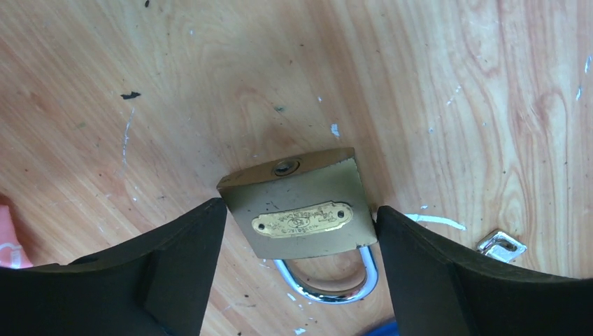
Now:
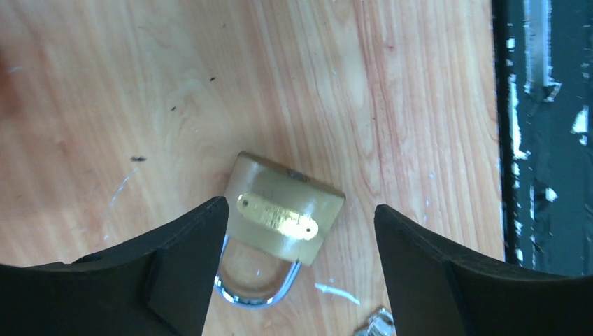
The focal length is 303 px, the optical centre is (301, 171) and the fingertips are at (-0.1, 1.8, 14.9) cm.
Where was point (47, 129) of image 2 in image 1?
[7, 80]
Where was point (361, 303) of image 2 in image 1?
[468, 228]
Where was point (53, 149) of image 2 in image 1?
[28, 106]
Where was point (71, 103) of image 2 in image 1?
[16, 35]
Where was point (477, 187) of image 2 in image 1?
out of view
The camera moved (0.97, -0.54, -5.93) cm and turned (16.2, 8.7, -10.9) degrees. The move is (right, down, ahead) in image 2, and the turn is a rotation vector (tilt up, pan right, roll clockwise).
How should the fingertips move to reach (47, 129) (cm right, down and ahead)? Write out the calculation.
Same point in image 1: (7, 80)
Lens distortion: small
Without the rotation = (7, 80) rotated by (-16.2, -8.7, 10.9) degrees = (-51, 98)
Parallax in x = -51 - 47 = -98 px
Pixels from centre = -51 - 301 = -352 px
Depth = (focal length * move right - pixels from centre * move ahead) / parallax = (303 * 0.97 - (-352) * (-5.93)) / (-98) = (293.91 - 2087.36) / (-98) = -1793.45 / (-98) = 18.3 cm
Right of the camera ~ -15.6 cm
Down from the camera ~ -2.5 cm
From the fingertips = (right, down, depth) - fingertips = (-15.6, -2.5, 18.3) - (-0.1, 1.8, 14.9) = (-15.5, -4.3, 3.4) cm
Would closing now pinch that exact spot? no
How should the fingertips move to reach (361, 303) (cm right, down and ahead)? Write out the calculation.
Same point in image 1: (468, 228)
Lens distortion: small
Without the rotation = (468, 228) rotated by (-16.2, -8.7, 10.9) degrees = (405, 345)
Parallax in x = 405 - 361 = 44 px
Pixels from centre = 405 - 301 = 104 px
Depth = (focal length * move right - pixels from centre * move ahead) / parallax = (303 * 0.97 - 104 * (-5.93)) / 44 = (293.91 - (-616.72)) / 44 = 910.63 / 44 = 20.7 cm
Right of the camera = (x - centre x) * depth / focal length = (361 - 301) * 20.7 / 303 = 4.1 cm
Down from the camera = (y - centre y) * depth / focal length = (303 - 171) * 20.7 / 303 = 9.0 cm
From the fingertips = (right, down, depth) - fingertips = (4.1, 9.0, 20.7) - (-0.1, 1.8, 14.9) = (4.2, 7.2, 5.8) cm
Would closing now pinch that exact spot? no
